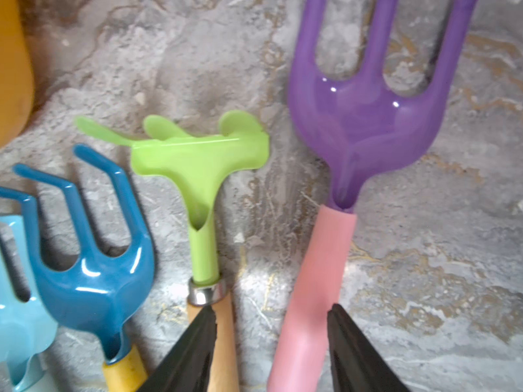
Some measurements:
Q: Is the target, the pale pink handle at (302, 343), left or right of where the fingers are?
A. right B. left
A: A
